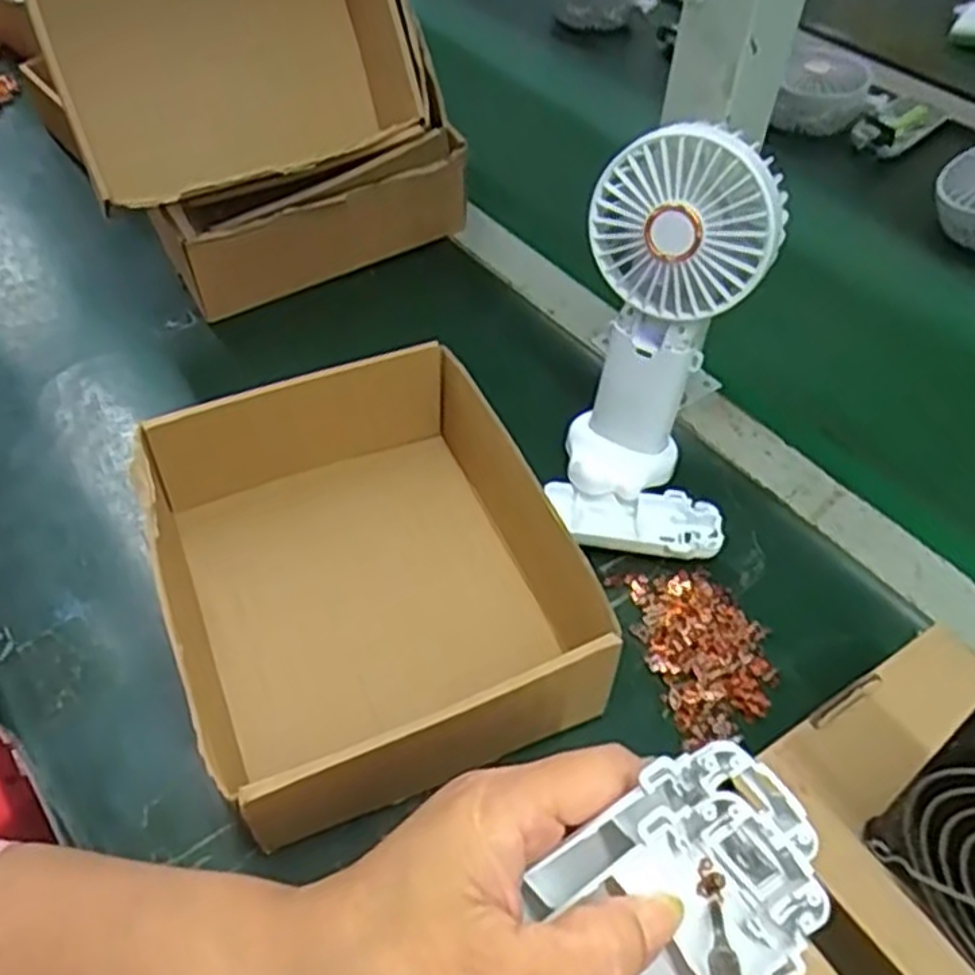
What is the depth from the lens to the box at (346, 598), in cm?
43.2
